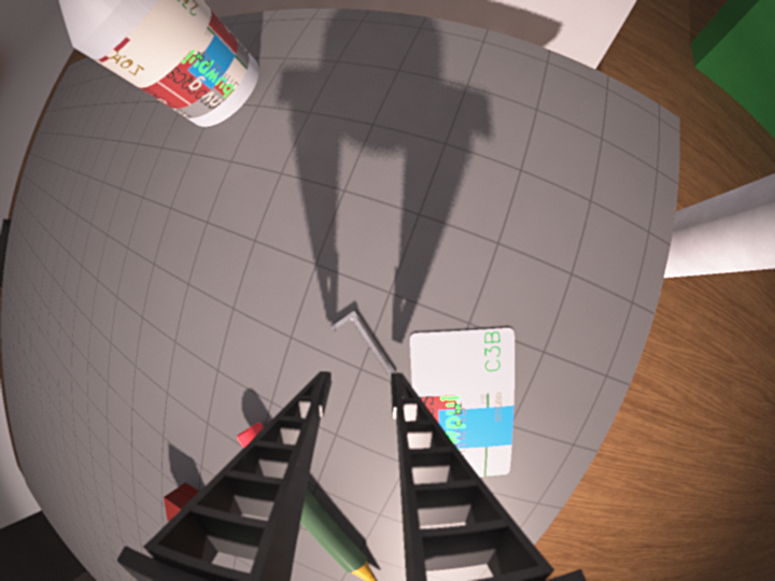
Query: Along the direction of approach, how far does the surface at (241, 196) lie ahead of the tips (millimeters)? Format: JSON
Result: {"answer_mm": 61}
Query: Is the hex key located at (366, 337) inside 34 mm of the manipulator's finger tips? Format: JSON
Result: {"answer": true}
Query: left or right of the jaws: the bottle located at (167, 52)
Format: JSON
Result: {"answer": "left"}
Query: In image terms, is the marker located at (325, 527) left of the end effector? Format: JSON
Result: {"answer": true}
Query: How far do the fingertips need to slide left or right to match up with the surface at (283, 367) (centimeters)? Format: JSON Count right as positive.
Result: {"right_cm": -4.7}
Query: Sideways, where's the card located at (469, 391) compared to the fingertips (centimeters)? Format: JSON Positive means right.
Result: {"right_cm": 5.6}
